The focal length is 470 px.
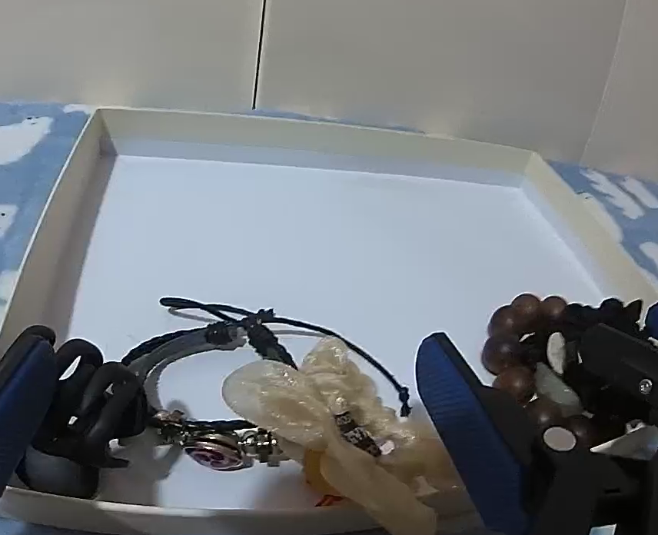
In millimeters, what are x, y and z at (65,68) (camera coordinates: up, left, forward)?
(159, 207, 312)

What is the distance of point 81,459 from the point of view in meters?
0.107

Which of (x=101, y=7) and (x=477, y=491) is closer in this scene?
(x=477, y=491)

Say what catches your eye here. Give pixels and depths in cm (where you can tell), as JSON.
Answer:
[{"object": "cream scrunchie", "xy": [341, 427]}, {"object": "brown wooden bead bracelet", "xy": [518, 329]}, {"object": "charm bracelet", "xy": [214, 450]}, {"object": "white tray", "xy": [50, 252], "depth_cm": 17.8}]

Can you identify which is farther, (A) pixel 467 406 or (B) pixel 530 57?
(B) pixel 530 57

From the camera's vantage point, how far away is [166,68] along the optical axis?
0.337 m

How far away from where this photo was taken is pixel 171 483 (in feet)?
0.461

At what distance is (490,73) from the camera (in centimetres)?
40.5

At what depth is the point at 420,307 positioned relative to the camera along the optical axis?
0.237 m

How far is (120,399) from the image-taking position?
0.117 m

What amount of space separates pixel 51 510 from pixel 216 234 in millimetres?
167

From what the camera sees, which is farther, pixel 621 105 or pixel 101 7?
pixel 621 105

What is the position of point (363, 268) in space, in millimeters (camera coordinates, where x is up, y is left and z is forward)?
(-1, -19, 250)

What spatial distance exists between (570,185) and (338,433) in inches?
15.64

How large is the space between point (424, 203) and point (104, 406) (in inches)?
9.80

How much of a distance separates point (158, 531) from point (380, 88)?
1.209 ft

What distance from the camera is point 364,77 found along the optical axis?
1.244ft

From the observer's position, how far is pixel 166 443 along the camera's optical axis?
151 millimetres
